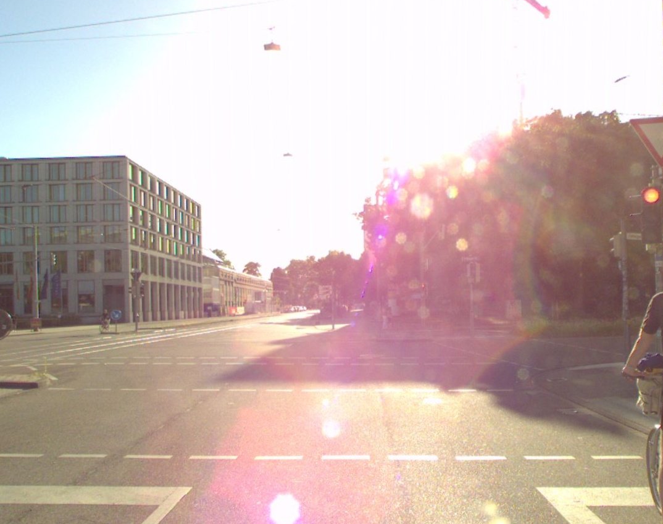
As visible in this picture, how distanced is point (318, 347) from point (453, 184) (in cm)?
2724

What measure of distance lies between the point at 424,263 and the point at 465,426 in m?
38.0

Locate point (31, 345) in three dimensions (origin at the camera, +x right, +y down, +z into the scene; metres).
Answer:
(-13.71, 3.85, 27.91)

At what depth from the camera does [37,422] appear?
26.9 ft

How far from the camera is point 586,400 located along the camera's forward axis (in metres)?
9.51

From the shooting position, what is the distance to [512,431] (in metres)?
7.09

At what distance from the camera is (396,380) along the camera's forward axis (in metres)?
12.5

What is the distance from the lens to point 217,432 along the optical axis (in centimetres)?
749

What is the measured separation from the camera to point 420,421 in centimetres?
807

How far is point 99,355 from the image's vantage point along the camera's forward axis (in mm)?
20599

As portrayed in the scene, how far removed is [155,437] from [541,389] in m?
7.19

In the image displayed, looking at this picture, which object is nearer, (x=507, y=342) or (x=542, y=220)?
(x=507, y=342)

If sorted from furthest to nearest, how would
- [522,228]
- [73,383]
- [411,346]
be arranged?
[522,228], [411,346], [73,383]

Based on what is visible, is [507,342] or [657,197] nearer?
[657,197]

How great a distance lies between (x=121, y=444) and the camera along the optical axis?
6.89 metres

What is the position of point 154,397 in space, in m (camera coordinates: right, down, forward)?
(-3.07, 2.34, 10.41)

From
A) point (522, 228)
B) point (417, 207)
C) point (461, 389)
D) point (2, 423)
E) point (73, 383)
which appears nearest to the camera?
point (2, 423)

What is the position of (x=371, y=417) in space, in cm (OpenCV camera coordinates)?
(58, 220, 840)

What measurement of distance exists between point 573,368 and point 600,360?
2.24m

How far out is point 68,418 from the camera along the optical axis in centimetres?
851

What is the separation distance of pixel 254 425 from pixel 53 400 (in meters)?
4.41

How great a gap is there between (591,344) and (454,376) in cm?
941

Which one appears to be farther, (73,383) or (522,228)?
(522,228)
